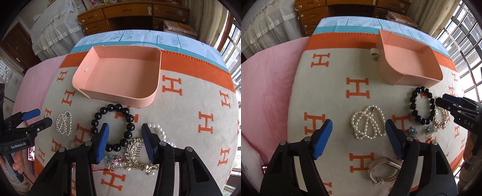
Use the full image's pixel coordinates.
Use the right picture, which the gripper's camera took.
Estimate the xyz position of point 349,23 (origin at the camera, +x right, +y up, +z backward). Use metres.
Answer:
(-0.036, 0.256, -0.260)

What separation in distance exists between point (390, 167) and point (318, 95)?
20.5 centimetres

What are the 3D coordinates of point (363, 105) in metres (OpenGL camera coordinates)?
(0.008, -0.020, -0.172)

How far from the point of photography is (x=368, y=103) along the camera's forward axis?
0.570 ft

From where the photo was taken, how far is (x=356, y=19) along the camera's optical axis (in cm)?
27.4

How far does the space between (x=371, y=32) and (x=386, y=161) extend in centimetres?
34.2

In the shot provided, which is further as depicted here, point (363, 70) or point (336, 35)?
point (336, 35)

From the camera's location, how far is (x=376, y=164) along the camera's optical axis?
0.128 metres

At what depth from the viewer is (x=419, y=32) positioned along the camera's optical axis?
0.302 metres

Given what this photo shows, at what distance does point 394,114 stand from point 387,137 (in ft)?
0.152

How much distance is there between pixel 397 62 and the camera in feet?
0.689

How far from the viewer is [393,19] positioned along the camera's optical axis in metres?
0.525

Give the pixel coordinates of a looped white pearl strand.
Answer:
[368,124]

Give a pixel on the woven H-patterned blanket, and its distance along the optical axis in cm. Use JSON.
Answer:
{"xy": [334, 84], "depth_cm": 18.0}

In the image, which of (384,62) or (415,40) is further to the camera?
(415,40)

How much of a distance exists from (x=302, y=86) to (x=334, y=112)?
0.301 ft

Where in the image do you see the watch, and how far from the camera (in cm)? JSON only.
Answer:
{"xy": [384, 171], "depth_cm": 13.1}

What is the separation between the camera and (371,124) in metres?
0.161

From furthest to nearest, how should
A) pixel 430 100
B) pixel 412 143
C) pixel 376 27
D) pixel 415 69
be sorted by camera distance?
pixel 376 27 → pixel 415 69 → pixel 430 100 → pixel 412 143

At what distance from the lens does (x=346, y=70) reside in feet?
0.631
